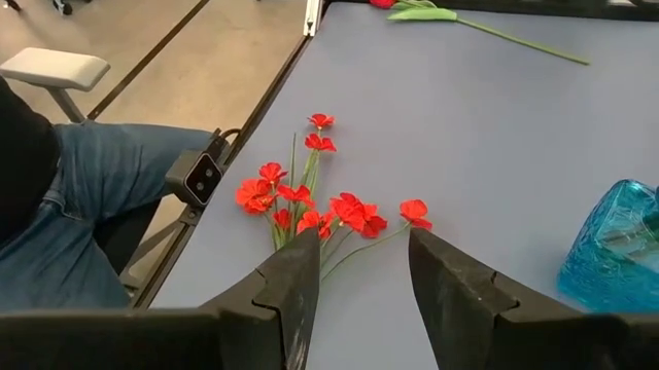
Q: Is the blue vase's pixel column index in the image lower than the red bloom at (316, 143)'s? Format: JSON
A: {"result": "no"}
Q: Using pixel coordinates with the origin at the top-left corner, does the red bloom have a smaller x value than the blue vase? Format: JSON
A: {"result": "yes"}
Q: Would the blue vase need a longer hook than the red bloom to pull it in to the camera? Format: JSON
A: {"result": "no"}
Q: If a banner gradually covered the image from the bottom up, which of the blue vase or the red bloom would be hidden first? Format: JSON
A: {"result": "the blue vase"}
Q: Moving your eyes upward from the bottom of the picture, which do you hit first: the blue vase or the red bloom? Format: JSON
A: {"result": "the blue vase"}
